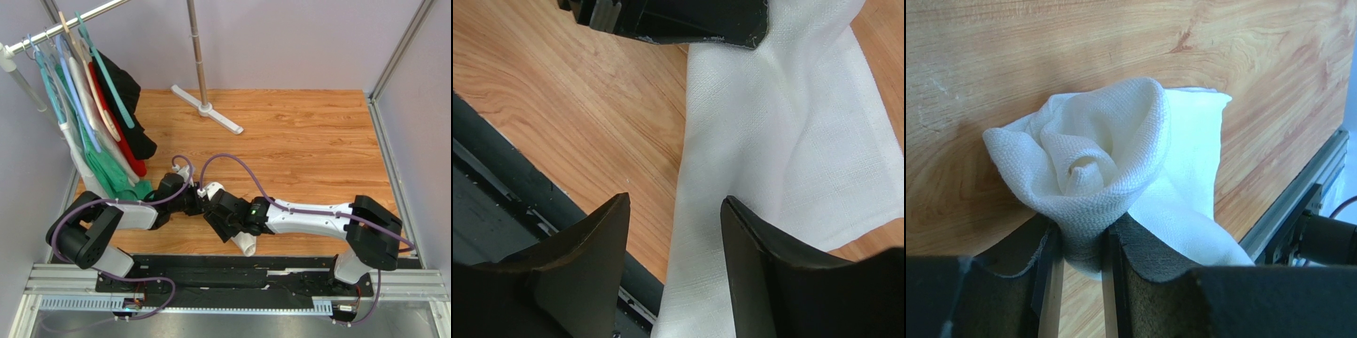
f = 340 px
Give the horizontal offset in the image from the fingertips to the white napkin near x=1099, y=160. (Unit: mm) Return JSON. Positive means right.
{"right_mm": 6}
